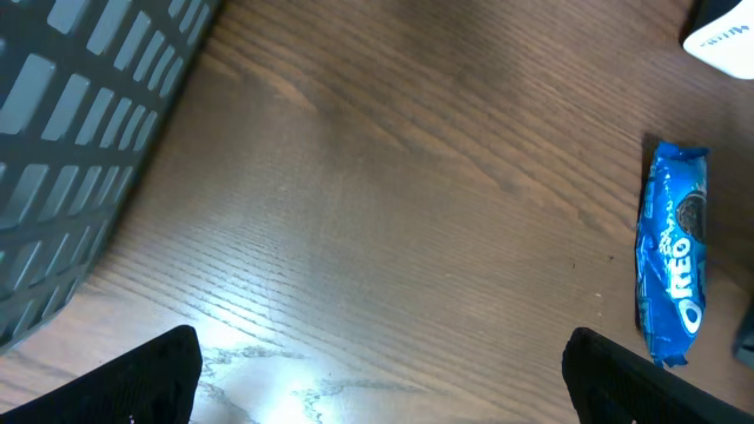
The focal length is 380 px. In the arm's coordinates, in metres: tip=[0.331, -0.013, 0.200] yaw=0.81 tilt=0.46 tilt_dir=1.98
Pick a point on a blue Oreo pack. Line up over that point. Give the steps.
Blue Oreo pack: at (672, 249)
Spot straight below the gripper: (326, 247)
Gap right in the image ~ 0.297 m
Gap up in the image ~ -0.003 m
Image right, in the arm's axes = (cos(yaw), sin(yaw)) = (cos(0.81), sin(0.81)) = (0.689, 0.724)
Image up, in the arm's axes = (-sin(yaw), cos(yaw)) = (-0.724, 0.689)
Move = gap right * image right + gap up * image up = 0.297 * (0.689, 0.724) + (-0.003) * (-0.724, 0.689) = (0.207, 0.213) m
Target = tip + move = (0.331, -0.013) + (0.207, 0.213) = (0.538, 0.200) m
Length of the move = sqrt(0.207**2 + 0.213**2) = 0.297 m
Lined up before moving (within 0.02 m)? 0.297 >= 0.02, so no
